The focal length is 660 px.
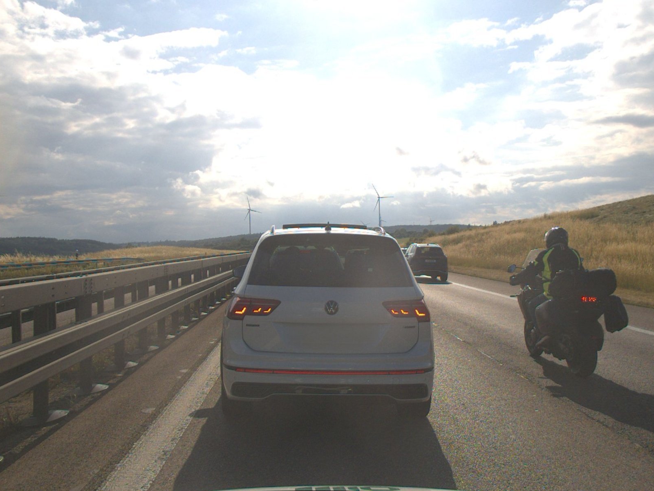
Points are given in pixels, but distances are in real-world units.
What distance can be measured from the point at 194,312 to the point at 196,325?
3.33m

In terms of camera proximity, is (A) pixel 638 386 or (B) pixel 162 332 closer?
(A) pixel 638 386

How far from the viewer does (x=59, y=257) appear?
148 ft

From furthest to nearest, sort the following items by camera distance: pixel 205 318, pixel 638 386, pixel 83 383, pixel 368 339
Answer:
pixel 205 318 → pixel 83 383 → pixel 638 386 → pixel 368 339

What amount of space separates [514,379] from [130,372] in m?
4.66

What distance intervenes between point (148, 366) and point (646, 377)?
6114 millimetres

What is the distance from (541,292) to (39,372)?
601cm

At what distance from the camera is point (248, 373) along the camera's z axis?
509cm

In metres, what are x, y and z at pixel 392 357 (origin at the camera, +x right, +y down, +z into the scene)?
(0.50, 0.82, 5.05)

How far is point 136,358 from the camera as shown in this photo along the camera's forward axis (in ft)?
31.9

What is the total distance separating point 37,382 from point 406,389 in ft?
9.02

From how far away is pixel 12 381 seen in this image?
4594 millimetres

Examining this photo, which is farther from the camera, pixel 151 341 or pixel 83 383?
pixel 151 341

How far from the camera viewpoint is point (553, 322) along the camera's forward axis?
26.3ft

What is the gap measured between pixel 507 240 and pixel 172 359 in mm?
55800

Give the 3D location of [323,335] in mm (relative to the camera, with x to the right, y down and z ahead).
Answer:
(-30, 667, 5137)

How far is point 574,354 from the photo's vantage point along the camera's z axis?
7.92m

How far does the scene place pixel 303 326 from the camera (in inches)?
200

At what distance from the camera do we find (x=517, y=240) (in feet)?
195

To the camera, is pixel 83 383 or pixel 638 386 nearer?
pixel 638 386

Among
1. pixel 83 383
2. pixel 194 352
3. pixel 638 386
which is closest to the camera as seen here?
pixel 638 386

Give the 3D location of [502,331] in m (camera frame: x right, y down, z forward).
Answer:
(3.16, 1.47, 11.98)

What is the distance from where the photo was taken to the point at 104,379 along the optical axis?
8116 mm
